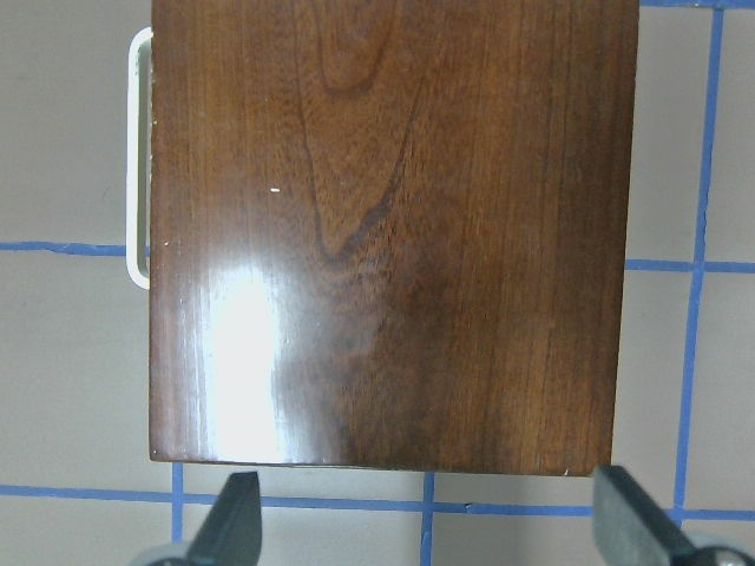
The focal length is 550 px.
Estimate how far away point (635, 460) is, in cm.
52.3
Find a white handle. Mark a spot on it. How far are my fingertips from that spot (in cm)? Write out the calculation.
Where the fingertips would meet: pixel (423, 481), depth ≈ 16.0 cm
White handle: pixel (139, 52), depth ≈ 34.7 cm
Ahead = object depth − fingertip depth = 34.7 − 16.0 = 18.7 cm
Right of the fingertips ≈ -16.5 cm
Down from the fingertips ≈ -20.5 cm
Straight-line distance = √(ahead² + right² + down²) = √(18.7² + (-16.5)² + (-20.5)²) = 32.3 cm
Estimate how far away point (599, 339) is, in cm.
29.9
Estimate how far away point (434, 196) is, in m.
0.294
